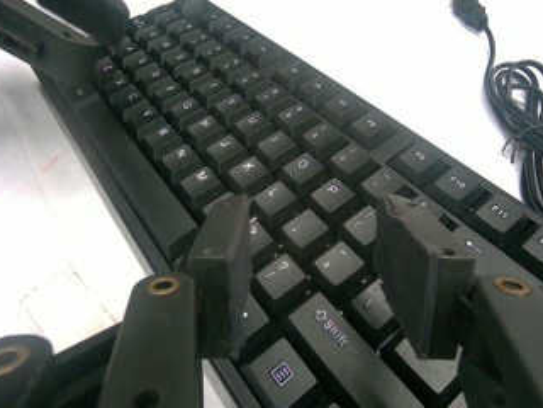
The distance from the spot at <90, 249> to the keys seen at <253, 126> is 93 millimetres.
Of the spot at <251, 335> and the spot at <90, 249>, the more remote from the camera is the spot at <90, 249>.
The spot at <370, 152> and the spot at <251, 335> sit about 94 millimetres from each other.
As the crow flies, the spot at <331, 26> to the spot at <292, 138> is 140 millimetres.
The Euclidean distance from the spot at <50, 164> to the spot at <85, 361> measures 175 millimetres.
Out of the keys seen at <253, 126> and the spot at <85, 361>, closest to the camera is the spot at <85, 361>.
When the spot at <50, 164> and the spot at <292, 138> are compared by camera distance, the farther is the spot at <50, 164>.
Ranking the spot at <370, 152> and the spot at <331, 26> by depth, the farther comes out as the spot at <331, 26>.
